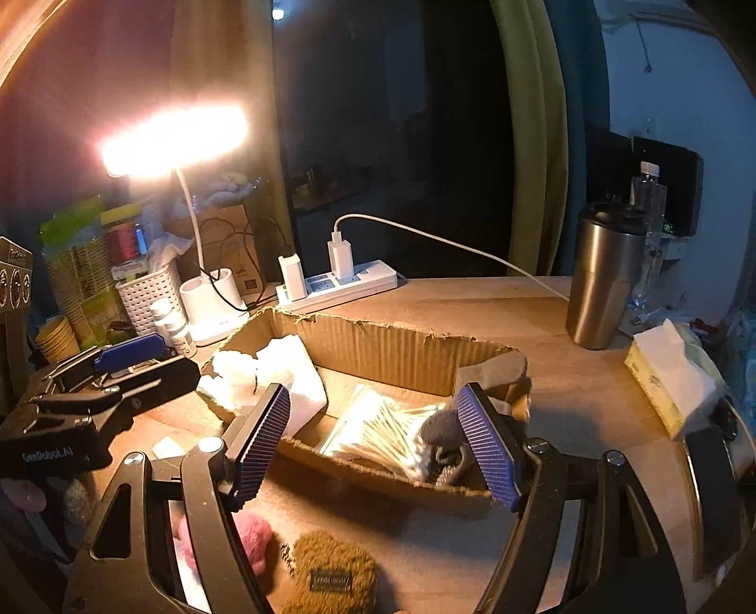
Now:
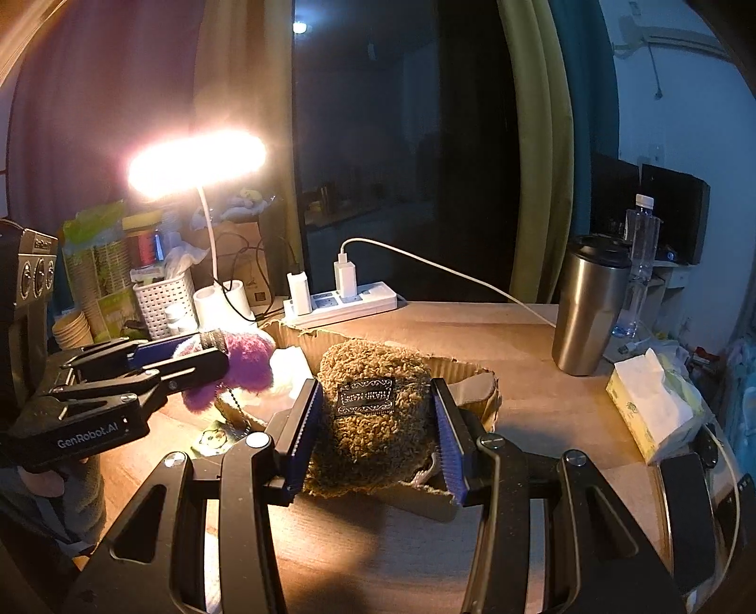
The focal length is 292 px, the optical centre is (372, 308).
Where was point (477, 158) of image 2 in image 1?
[469, 131]
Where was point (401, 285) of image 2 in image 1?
[399, 263]
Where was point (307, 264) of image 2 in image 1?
[298, 247]
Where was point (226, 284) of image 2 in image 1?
[213, 273]
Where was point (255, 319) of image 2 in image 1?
[247, 308]
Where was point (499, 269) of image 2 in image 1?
[498, 243]
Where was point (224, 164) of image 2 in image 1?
[203, 141]
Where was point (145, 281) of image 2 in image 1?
[128, 277]
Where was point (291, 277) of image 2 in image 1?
[282, 260]
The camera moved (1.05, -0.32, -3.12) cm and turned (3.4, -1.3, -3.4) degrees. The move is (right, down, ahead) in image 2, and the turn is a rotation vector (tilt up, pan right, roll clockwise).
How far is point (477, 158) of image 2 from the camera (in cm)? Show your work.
Match in image 1: (469, 131)
Lens distortion: too large to triangulate
Depth by eye ~ 74.1 cm
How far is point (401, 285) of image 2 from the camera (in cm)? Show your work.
Match in image 1: (399, 263)
Lens distortion: small
With the camera's turn undone = (399, 263) rotated by (-3.4, 1.3, 3.4) degrees = (408, 282)
Disparity in x = 408 - 401 = 7 px, too small to triangulate
Depth by eye ~ 85.5 cm
